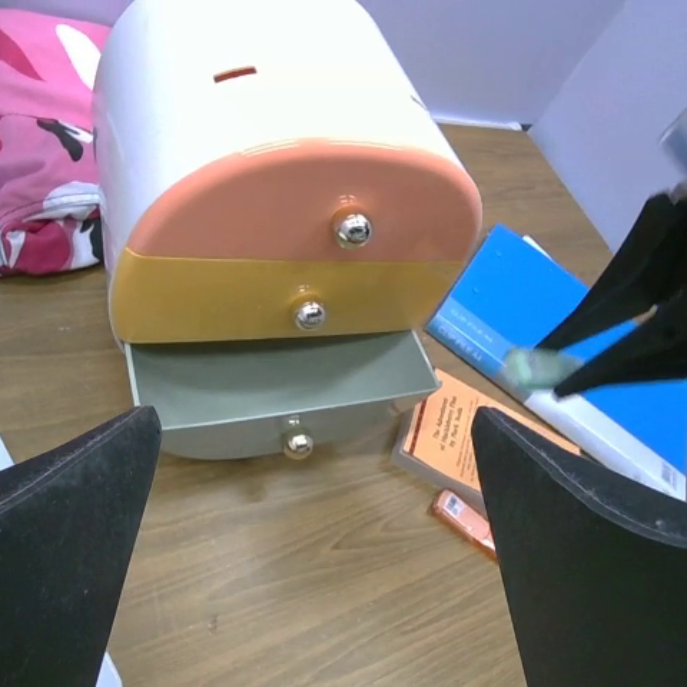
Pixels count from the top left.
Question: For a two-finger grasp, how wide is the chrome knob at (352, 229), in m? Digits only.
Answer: 0.019

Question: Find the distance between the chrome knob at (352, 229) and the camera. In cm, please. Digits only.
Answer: 29.5

